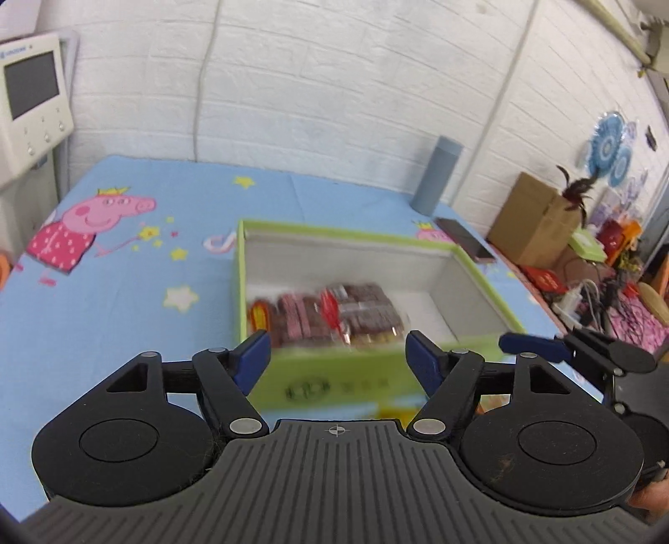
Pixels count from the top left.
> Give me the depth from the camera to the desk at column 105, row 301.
26.2 centimeters.
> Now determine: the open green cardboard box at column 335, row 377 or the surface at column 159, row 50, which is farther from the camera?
The surface at column 159, row 50 is more distant.
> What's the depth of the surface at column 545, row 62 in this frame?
Depth: 59.9 centimeters.
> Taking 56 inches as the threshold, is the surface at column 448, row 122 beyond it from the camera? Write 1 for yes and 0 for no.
0
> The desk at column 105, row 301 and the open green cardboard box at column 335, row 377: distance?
I'd say 25.5 centimeters.
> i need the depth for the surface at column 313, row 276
The surface at column 313, row 276 sits about 36.8 centimeters away.
